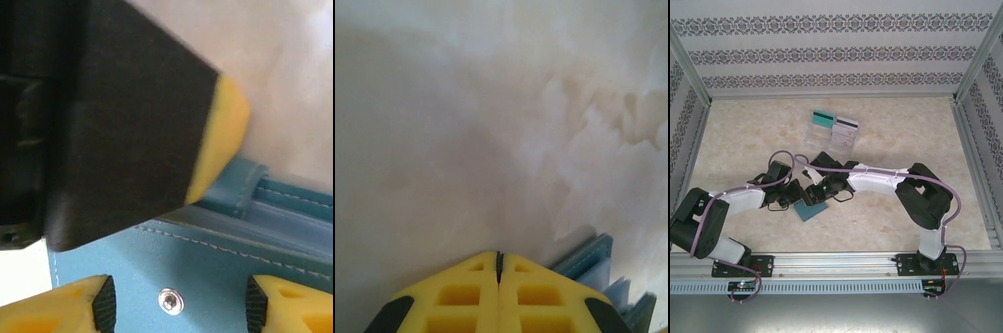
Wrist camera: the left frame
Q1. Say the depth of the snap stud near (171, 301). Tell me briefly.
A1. 0.099 m from the camera.

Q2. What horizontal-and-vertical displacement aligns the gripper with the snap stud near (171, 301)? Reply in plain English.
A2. 0.003 m to the left and 0.007 m down, then it's aligned.

